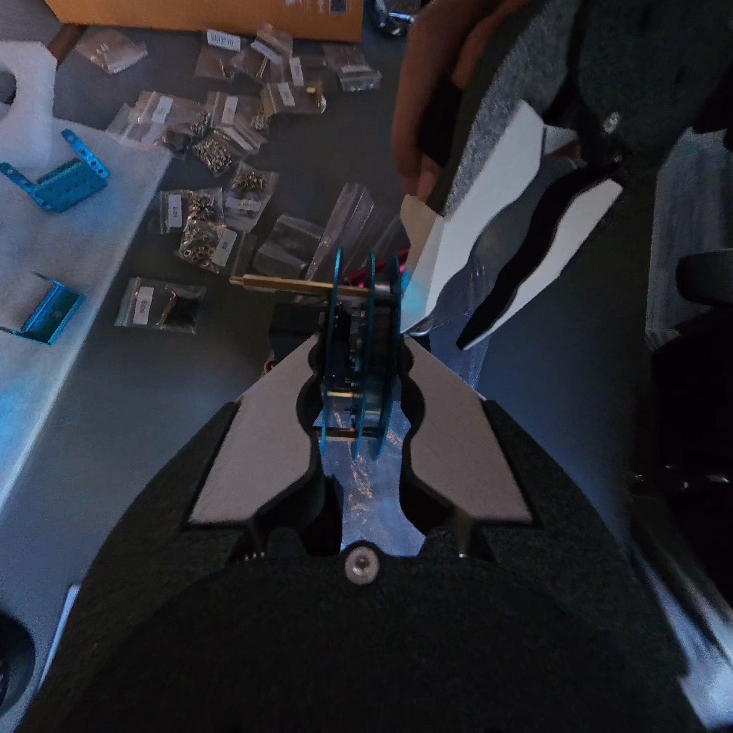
Input: Compute the depth of the surface at (12,616) in camera coordinates. Use inches.
Output: 7 inches or so.
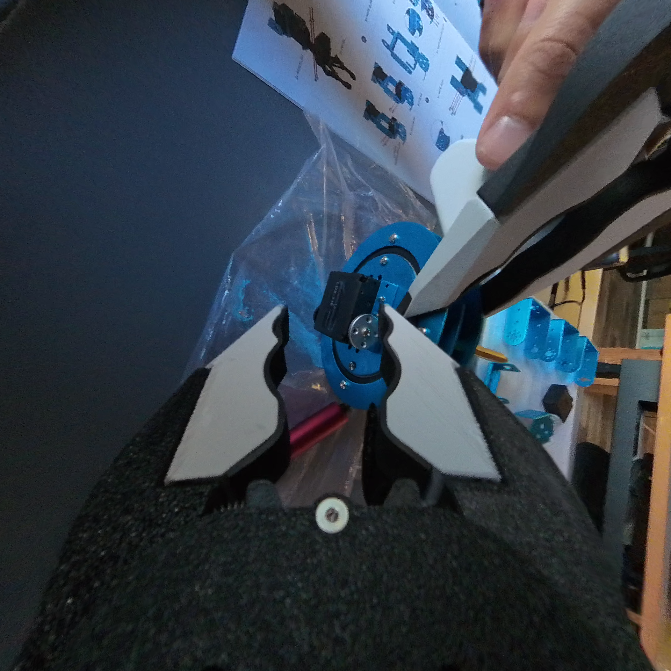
Input: Compute the depth of the surface at (496,421) in camera coordinates. Use inches.
Output: 3 inches or so.
